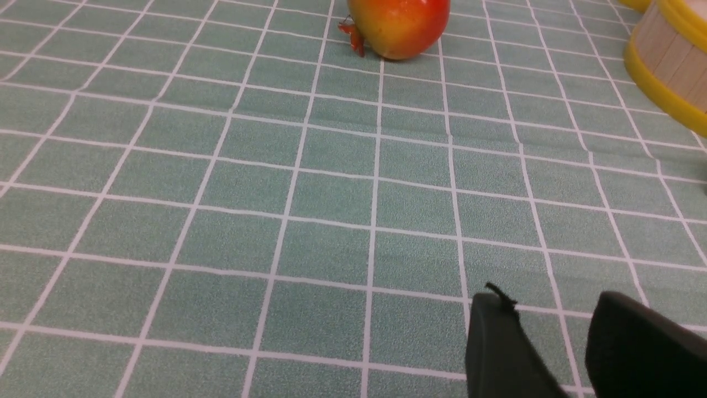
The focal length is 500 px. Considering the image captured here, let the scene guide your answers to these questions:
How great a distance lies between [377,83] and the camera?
37.7 cm

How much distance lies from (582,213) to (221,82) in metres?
0.254

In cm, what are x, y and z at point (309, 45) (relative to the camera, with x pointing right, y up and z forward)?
(-3.8, 12.9, 40.1)

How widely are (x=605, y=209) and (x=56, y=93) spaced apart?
0.355 metres

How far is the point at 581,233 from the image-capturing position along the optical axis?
0.296 meters

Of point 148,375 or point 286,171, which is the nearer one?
point 148,375

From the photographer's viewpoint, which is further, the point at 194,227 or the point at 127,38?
the point at 127,38

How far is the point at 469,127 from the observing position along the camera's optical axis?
0.354m

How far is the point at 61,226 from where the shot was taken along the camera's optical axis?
0.819 feet

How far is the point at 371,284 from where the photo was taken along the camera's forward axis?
251 millimetres

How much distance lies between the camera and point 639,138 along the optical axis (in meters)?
0.373

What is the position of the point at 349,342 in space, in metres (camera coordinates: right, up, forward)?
(-0.003, -0.063, 0.228)

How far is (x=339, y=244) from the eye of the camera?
26.5 centimetres

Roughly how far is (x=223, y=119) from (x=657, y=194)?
288 millimetres

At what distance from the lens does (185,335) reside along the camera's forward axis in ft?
0.720

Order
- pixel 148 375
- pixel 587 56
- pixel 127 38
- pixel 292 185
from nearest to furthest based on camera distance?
pixel 148 375, pixel 292 185, pixel 127 38, pixel 587 56

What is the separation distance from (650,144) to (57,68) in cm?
42.1

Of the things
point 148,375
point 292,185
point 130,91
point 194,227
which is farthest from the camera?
point 130,91

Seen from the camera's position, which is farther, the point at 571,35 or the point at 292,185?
the point at 571,35

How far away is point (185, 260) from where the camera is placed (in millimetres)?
246

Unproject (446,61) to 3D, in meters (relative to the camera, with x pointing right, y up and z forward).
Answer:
(0.074, 0.119, 0.413)

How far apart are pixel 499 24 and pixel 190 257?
368mm

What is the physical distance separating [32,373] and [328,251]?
5.40 inches
